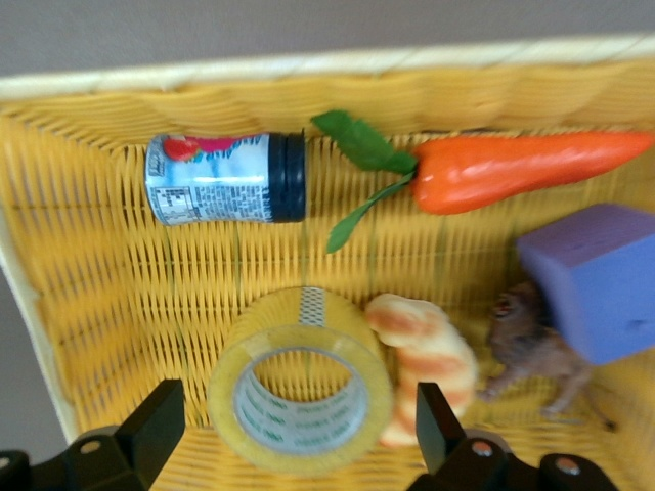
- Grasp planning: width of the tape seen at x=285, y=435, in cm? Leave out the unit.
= 10.9
